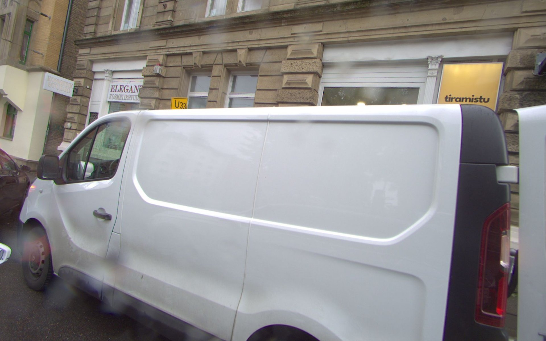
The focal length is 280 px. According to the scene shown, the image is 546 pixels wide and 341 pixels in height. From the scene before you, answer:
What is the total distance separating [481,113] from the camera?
1.21 meters

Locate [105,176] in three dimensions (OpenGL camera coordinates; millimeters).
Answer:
(-1376, 12, -2293)

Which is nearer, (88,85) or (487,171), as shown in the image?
(487,171)

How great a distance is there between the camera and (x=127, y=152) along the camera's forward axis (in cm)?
230

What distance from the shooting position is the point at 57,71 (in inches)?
529

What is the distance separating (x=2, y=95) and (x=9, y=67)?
133cm

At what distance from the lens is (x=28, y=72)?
13.4 metres

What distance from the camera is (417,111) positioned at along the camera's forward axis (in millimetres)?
1179

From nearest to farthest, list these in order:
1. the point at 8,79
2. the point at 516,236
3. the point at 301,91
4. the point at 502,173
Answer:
the point at 502,173, the point at 516,236, the point at 301,91, the point at 8,79

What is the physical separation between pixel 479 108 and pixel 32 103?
56.8 ft

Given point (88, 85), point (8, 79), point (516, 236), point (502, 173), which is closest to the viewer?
point (502, 173)

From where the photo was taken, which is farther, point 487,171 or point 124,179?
point 124,179

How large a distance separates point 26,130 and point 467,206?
17.5 metres

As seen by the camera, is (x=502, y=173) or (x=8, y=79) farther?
(x=8, y=79)

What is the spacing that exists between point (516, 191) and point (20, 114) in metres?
18.5

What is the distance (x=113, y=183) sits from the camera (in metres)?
2.34

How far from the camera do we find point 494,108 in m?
1.14

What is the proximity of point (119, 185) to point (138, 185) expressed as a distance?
21 cm

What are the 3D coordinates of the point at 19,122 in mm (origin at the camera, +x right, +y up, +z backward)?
(-12353, 2587, -13612)

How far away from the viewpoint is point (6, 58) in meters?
12.8

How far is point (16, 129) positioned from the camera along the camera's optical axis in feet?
45.0

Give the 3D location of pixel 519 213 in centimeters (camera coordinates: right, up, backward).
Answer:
(94, -13, -107)

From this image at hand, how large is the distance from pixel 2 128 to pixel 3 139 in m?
1.39
